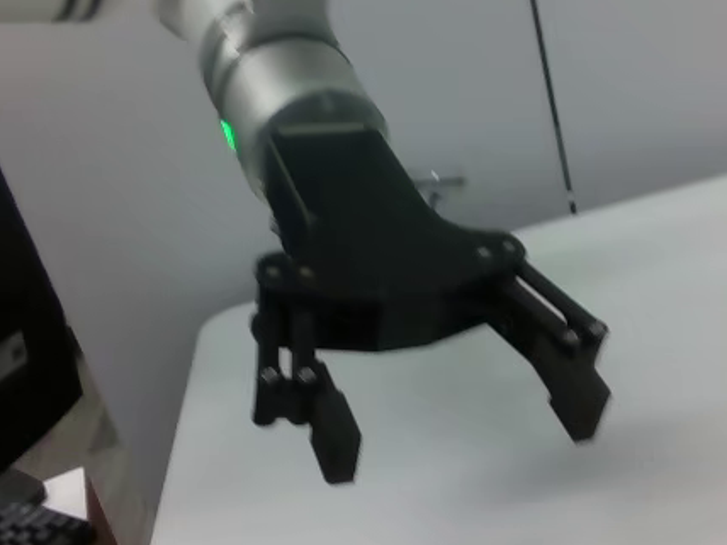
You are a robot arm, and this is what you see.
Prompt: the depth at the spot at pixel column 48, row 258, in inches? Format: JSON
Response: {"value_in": 30.6}

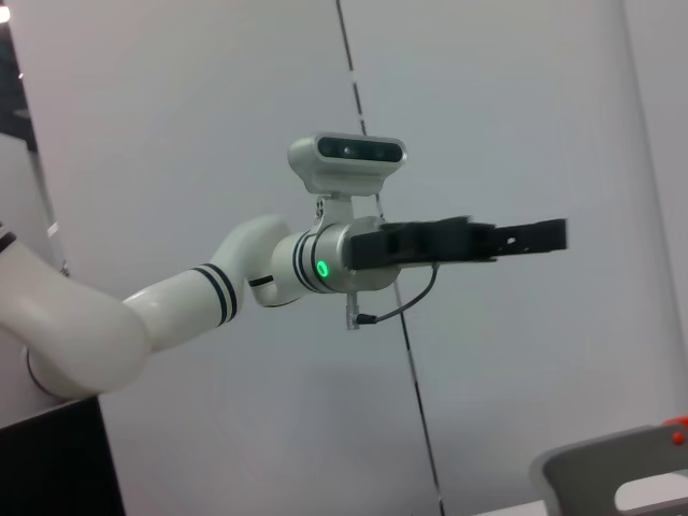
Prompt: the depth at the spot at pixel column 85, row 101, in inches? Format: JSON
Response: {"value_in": 31.2}

